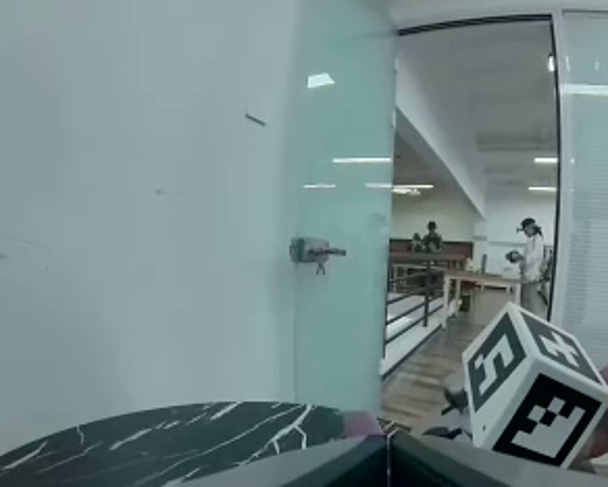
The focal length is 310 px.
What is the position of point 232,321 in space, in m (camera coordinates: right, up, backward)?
(-0.221, -0.230, -0.947)

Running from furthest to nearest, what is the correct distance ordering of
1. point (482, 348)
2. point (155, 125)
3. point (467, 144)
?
point (467, 144) → point (155, 125) → point (482, 348)

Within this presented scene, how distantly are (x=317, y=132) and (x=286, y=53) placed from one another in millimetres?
312

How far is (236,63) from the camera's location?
92.4 centimetres

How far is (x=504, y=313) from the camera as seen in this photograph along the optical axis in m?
0.174

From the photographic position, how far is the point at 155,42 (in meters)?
0.726

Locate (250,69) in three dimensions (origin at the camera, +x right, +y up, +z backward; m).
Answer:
(-0.182, 0.543, -0.967)

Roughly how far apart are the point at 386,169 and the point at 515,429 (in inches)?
65.51

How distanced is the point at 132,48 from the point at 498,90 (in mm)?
2113

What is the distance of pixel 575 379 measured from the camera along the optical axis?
0.113m

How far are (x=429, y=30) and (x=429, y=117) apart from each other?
29.25 inches

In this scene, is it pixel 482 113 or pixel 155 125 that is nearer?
pixel 155 125

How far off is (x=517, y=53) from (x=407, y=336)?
8.943 feet

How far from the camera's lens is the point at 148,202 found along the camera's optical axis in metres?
0.761

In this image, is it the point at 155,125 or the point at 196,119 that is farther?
the point at 196,119

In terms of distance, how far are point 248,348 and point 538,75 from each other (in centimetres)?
222.7

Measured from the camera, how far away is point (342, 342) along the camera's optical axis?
1408 mm

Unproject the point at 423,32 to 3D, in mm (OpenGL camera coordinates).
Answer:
(642, 1302, -1649)

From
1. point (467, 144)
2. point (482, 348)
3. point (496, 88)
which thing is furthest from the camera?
point (467, 144)

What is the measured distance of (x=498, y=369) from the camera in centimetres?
14.7

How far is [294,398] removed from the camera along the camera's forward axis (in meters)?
1.148

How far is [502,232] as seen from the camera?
2.686m
